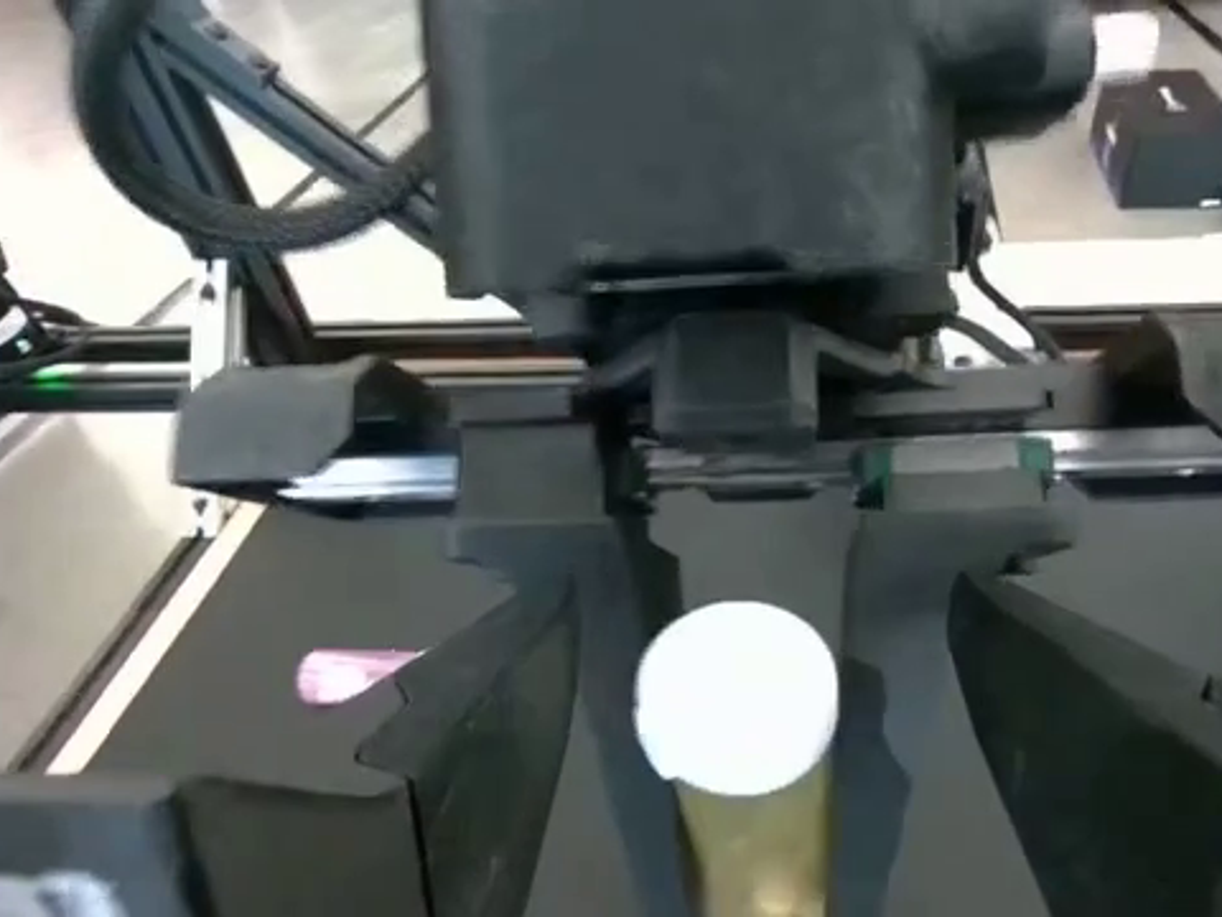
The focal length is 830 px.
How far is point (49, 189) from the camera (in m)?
3.143
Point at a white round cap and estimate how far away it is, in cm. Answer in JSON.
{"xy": [739, 671], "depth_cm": 11.3}
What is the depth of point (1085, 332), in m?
0.470
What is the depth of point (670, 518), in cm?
41.7
